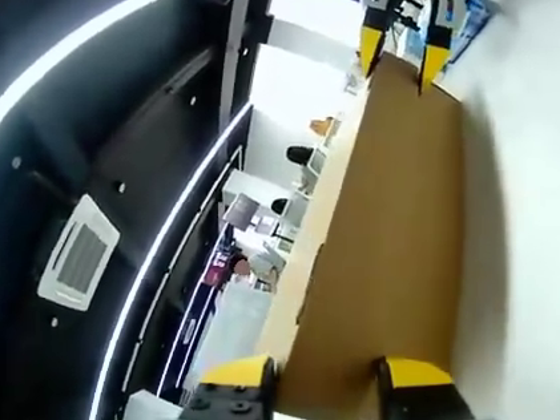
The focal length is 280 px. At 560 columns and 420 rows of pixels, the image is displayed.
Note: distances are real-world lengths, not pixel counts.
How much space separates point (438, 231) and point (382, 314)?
0.068 meters

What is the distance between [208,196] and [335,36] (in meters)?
3.873

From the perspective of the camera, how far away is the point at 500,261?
0.385ft

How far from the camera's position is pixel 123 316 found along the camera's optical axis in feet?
11.287

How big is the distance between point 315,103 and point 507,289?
557.7 centimetres

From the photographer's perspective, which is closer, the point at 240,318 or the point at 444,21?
the point at 444,21

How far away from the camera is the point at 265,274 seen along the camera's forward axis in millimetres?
2956

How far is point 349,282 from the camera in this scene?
0.402ft

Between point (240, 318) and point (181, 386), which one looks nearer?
point (240, 318)

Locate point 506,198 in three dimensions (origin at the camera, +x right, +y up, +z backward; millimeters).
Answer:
(137, 11, -130)

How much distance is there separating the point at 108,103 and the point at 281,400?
2.967 meters

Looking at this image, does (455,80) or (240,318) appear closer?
(455,80)

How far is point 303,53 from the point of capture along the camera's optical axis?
4523 millimetres

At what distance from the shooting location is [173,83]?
318.0 centimetres

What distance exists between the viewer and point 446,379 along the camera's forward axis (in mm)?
71

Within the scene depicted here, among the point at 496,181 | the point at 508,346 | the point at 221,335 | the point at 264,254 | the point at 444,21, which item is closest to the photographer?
the point at 508,346

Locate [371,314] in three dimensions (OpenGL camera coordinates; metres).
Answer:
(0.042, -0.048, -0.118)

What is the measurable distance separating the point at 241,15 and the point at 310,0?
44.78 inches

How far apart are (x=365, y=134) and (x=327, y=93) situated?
5332mm

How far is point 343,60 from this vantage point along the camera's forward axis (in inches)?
171.29

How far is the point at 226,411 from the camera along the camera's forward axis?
0.066m

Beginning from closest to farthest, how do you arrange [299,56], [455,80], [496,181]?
[496,181] < [455,80] < [299,56]

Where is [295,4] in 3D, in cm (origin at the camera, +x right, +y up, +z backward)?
(11.6, 350.0, -380.1)
